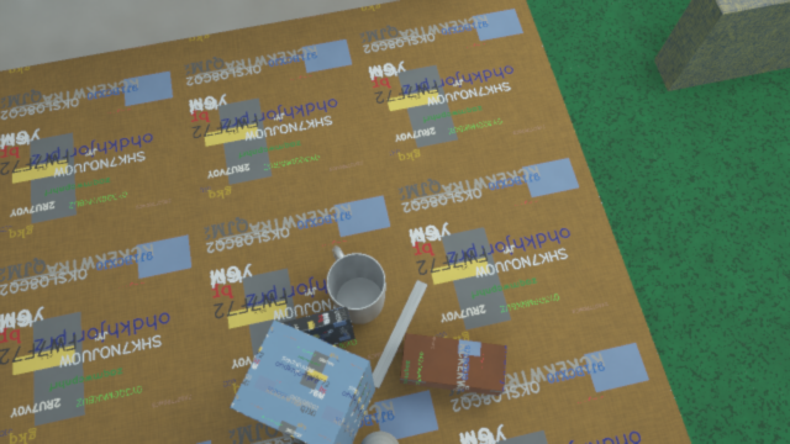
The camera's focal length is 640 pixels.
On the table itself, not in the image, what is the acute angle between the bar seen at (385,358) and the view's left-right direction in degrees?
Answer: approx. 65°
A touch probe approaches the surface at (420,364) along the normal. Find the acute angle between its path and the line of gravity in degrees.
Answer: approx. 0°
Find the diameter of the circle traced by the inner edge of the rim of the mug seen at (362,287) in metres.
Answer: approx. 0.08 meters
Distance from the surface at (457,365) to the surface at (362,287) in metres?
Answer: approx. 0.19 meters
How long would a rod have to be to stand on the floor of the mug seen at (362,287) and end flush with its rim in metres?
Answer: approx. 0.10 meters
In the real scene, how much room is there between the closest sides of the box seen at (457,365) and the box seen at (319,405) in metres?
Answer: approx. 0.04 meters
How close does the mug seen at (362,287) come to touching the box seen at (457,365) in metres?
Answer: approx. 0.05 meters
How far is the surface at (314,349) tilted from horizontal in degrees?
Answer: approx. 0°
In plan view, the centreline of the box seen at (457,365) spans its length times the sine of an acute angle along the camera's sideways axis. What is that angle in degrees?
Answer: approx. 83°
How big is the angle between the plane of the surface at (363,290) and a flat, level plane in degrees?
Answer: approx. 0°
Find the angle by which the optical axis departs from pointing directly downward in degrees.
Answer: approx. 22°
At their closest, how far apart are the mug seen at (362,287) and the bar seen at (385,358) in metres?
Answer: approx. 0.03 meters
